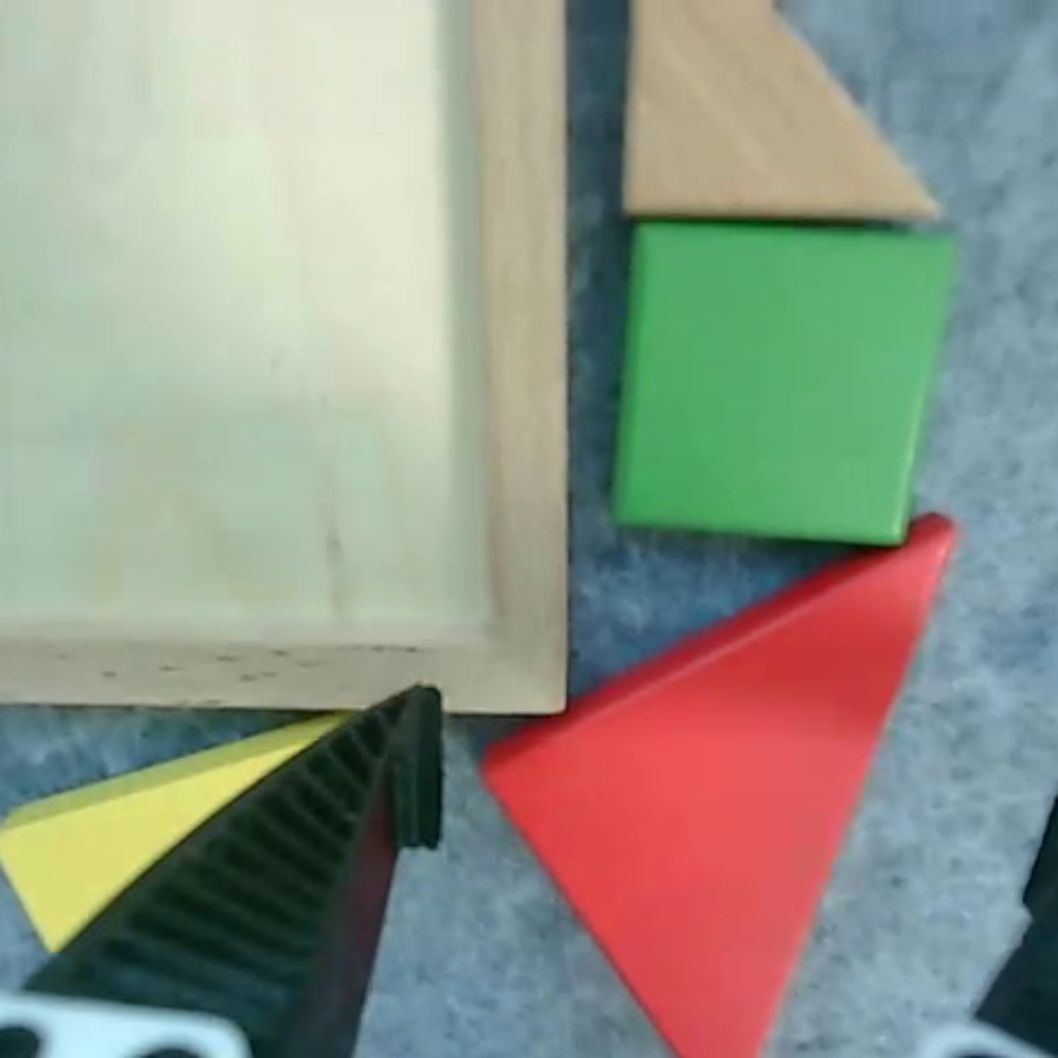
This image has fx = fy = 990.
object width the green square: 1.4 in.
